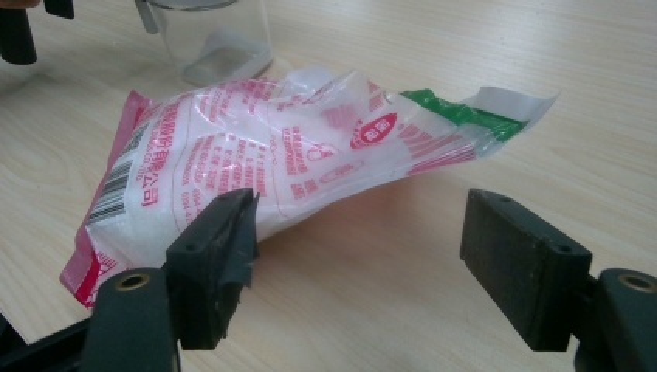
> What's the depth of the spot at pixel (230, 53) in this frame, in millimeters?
Approximately 248mm
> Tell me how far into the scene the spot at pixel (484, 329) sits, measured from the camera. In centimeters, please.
Approximately 15cm
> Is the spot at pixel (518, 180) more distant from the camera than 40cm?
No
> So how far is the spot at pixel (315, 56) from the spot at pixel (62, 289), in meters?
Approximately 0.25m
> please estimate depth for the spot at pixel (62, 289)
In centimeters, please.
Approximately 17cm
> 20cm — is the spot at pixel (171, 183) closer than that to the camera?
Yes
